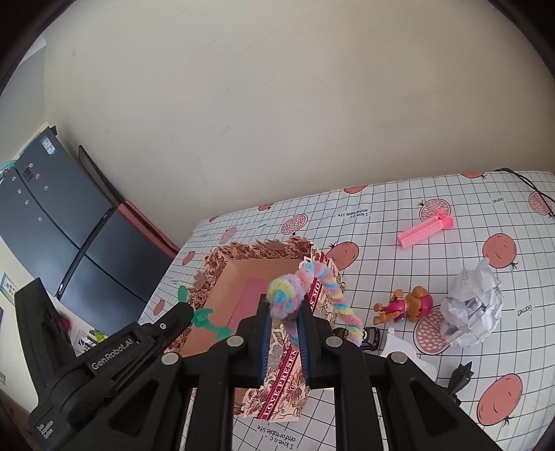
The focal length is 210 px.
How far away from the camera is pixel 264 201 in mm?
760

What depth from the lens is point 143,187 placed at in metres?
1.061

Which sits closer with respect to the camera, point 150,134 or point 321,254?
point 321,254

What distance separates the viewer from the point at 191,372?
64 millimetres

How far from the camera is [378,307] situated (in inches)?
9.60

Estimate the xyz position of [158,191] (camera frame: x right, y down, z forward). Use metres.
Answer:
(-0.695, -0.298, 1.028)

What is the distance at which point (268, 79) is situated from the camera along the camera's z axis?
39.1 centimetres

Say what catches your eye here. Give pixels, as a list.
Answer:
- fuzzy rainbow twist [305, 288]

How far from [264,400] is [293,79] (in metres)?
0.569

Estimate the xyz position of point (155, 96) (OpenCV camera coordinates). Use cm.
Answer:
(-43.8, -51.3, 50.8)

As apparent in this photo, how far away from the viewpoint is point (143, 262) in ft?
4.498

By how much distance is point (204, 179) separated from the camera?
0.790m

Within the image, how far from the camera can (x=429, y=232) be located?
0.286 meters

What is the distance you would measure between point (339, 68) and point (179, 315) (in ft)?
1.632

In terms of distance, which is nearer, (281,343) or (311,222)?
(281,343)

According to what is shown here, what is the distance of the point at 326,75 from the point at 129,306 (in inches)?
68.01

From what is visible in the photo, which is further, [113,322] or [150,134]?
[113,322]

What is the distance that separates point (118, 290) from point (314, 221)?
4.882 feet
